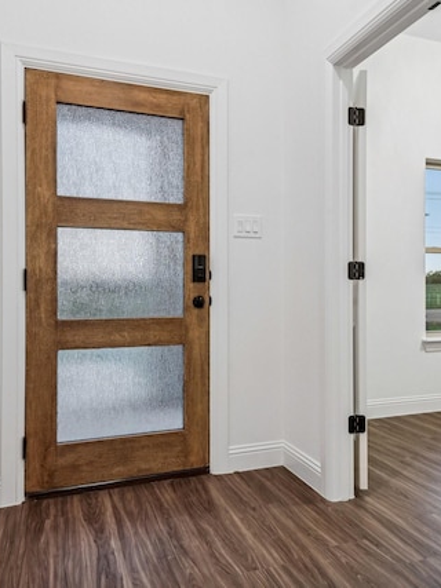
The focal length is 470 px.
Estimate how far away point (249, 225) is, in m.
2.646
